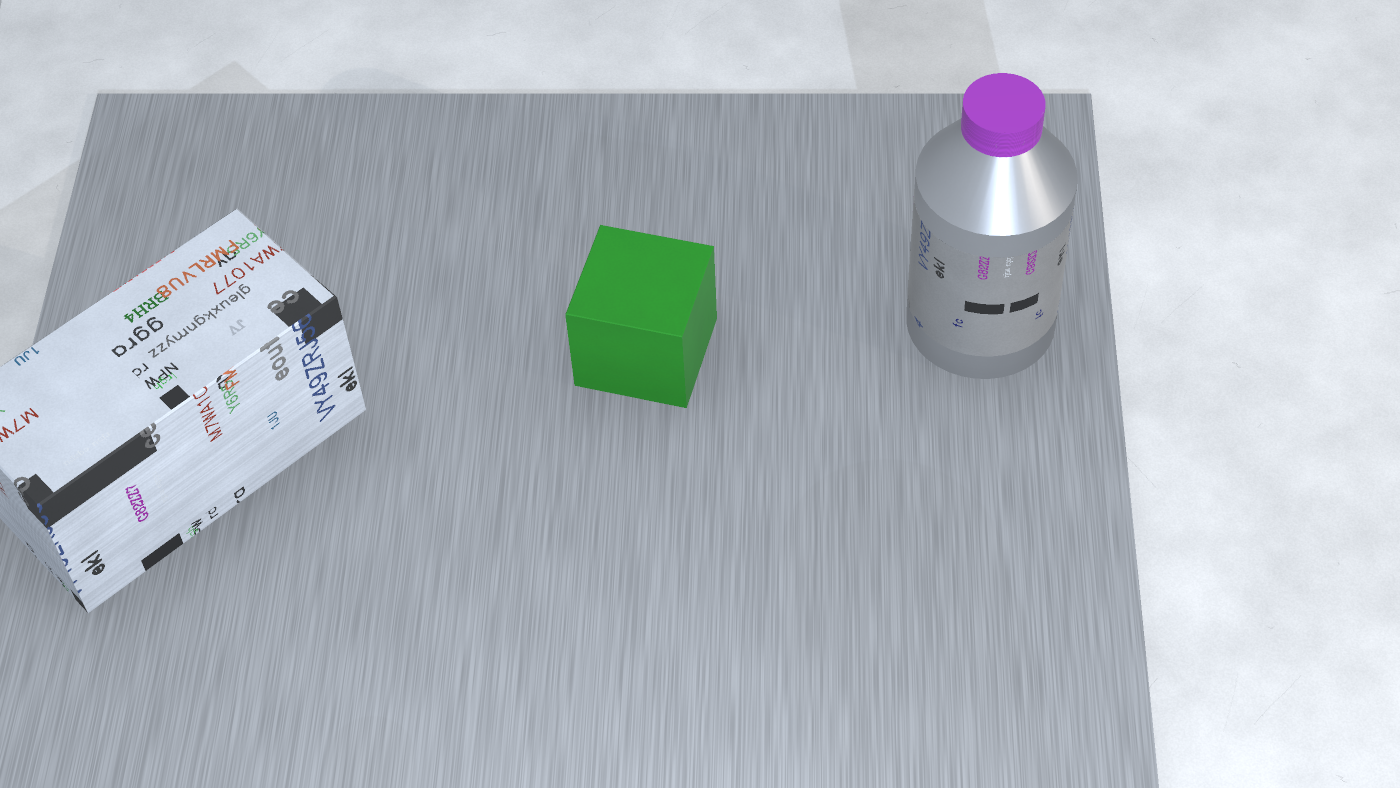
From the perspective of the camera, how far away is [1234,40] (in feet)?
3.35

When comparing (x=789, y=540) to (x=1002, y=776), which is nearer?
(x=1002, y=776)

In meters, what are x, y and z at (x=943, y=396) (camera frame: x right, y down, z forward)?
(0.097, 0.001, 0.904)

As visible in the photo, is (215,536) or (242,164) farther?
(242,164)

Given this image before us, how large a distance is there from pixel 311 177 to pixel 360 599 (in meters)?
0.22

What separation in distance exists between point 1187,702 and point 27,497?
42.2 centimetres

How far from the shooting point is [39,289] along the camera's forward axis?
0.96m

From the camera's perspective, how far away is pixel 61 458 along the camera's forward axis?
809mm

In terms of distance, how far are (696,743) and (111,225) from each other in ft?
1.17

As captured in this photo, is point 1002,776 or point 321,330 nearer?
point 1002,776

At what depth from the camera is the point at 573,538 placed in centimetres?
87.0

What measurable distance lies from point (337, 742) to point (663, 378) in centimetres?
19.1

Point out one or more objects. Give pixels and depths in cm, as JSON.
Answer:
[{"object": "cube", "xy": [642, 315], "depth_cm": 87.4}, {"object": "bottle", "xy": [990, 233], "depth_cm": 83.7}]

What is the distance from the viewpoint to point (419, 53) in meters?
1.03

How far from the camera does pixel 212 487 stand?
0.86 meters

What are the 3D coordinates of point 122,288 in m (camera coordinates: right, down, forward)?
(-0.218, -0.040, 0.855)

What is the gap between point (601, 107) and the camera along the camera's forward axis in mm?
1004

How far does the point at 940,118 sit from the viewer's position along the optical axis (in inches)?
39.12
